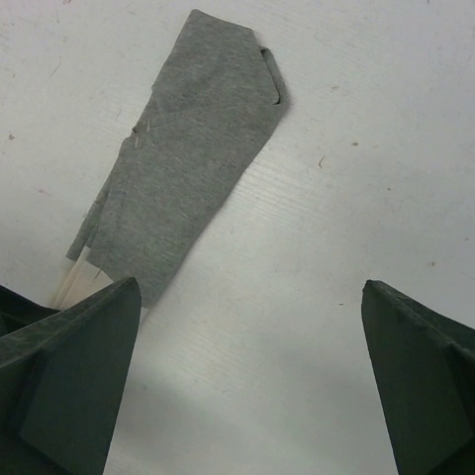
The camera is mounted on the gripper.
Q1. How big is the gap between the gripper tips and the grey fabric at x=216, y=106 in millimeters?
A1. ~226 millimetres

